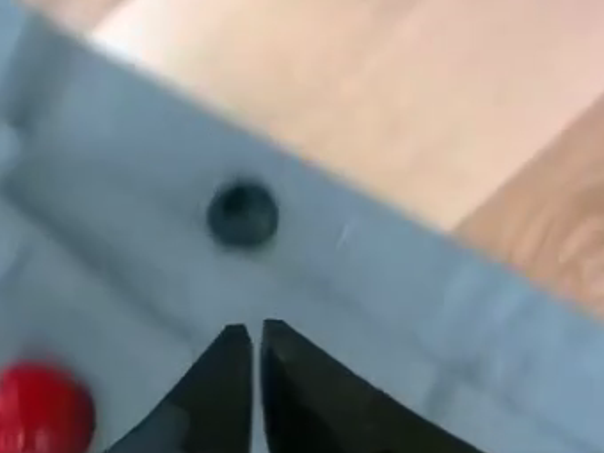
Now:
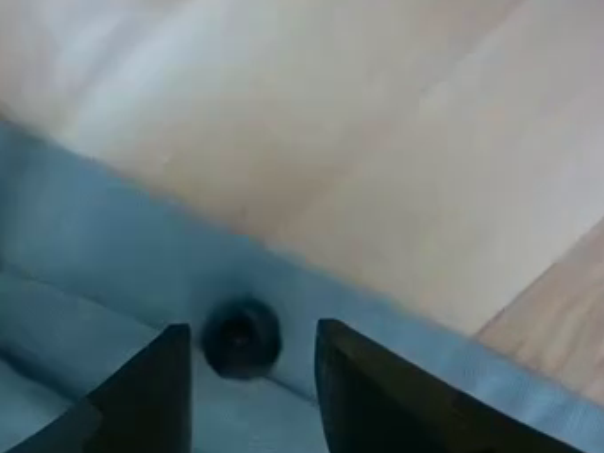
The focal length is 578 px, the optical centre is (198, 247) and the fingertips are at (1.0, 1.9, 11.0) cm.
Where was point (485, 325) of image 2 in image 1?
[463, 220]
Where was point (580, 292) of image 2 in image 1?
[546, 195]
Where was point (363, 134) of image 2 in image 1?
[348, 51]
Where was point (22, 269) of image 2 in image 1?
[55, 144]
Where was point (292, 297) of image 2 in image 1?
[289, 185]
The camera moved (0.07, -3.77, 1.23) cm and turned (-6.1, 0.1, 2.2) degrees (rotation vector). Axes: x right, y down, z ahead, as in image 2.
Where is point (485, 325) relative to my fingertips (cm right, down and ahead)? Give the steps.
Match in image 1: (463, 220)
Lens distortion: small
Without the rotation = (463, 220) rotated by (6.1, -0.1, -2.2) degrees = (462, 148)
Parallax in y = 148 − 325 = -177 px
Pixels from centre = 148 − 247 = -99 px
Depth = (focal length × move down − pixels from centre × move ahead) ÷ parallax = (578 × (-3.77) − (-99) × 1.23) ÷ (-177) = (-2179.06 − (-121.77)) ÷ (-177) = -2057.29 ÷ (-177) = 11.6 cm
Right of the camera = (x − centre x) × depth ÷ focal length = (485 − 198) × 11.6 ÷ 578 = 5.8 cm
Down from the camera = (y − centre y) × depth ÷ focal length = (325 − 247) × 11.6 ÷ 578 = 1.6 cm
Offset = (right, down, depth) − fingertips = (5.8, 1.6, 11.6) − (1.0, 1.9, 11.0) = (4.8, -0.3, 0.6) cm
If I closed now, would that point be between the fingertips? maybe
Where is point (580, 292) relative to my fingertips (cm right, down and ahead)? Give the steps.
Match in image 1: (546, 195)
Lens distortion: small
Without the rotation = (546, 195) rotated by (6.1, -0.1, -2.2) degrees = (547, 119)
Parallax in y = 119 − 292 = -173 px
Pixels from centre = 119 − 247 = -128 px
Depth = (focal length × move down − pixels from centre × move ahead) ÷ parallax = (578 × (-3.77) − (-128) × 1.23) ÷ (-173) = (-2179.06 − (-157.44)) ÷ (-173) = -2021.62 ÷ (-173) = 11.7 cm
Right of the camera = (x − centre x) × depth ÷ focal length = (580 − 198) × 11.7 ÷ 578 = 7.7 cm
Down from the camera = (y − centre y) × depth ÷ focal length = (292 − 247) × 11.7 ÷ 578 = 0.9 cm
Offset = (right, down, depth) − fingertips = (7.7, 0.9, 11.7) − (1.0, 1.9, 11.0) = (6.7, -1.0, 0.7) cm
If I closed now, would that point be between the fingertips? no
